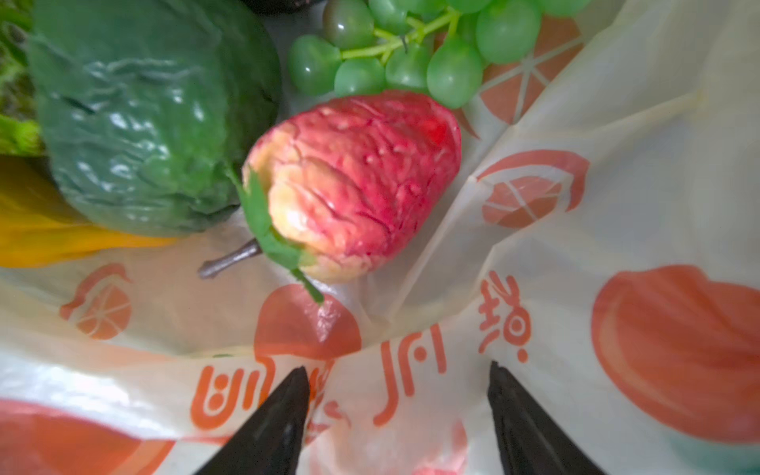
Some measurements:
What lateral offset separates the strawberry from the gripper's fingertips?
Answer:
0.9 cm left
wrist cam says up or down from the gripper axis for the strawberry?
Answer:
up
